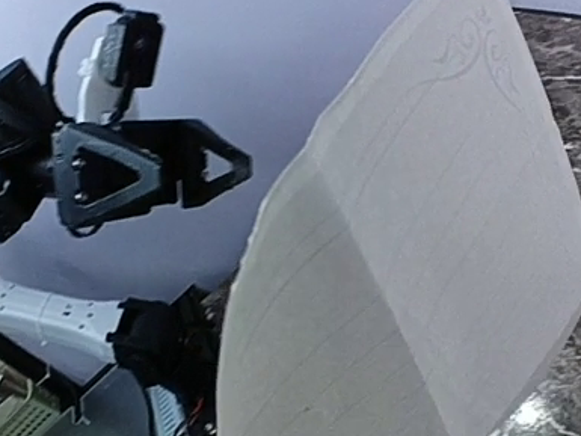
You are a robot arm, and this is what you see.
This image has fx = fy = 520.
Taking depth into account, what's the distance between pixel x=212, y=257 and pixel x=62, y=385 (cm)?
35
If I'm looking through this camera, how far away is pixel x=212, y=257 (cm)?
81
Find the distance between pixel x=205, y=83 and the camera. In cm, please.
72
Now find how far pixel x=32, y=266 is from pixel x=237, y=77. In cm, please.
41
What is the depth value of pixel x=62, y=385 (cm)?
80
distance from camera to pixel x=237, y=77 (cm)?
73
Looking at this photo, what's the depth of pixel x=32, y=266 (cm)?
70
Work out how far pixel x=236, y=85 is from the camera's viewpoint. In cm, please.
73
